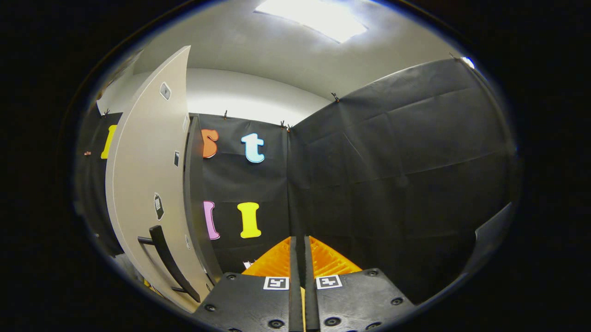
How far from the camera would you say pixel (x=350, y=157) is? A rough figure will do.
0.71 m

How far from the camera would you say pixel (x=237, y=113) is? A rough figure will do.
1.08 m

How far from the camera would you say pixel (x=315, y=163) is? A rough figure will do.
0.91 m

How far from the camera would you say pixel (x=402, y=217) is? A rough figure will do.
0.46 m

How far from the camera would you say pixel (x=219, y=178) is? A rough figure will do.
0.81 m

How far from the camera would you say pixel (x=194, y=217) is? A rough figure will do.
0.33 m

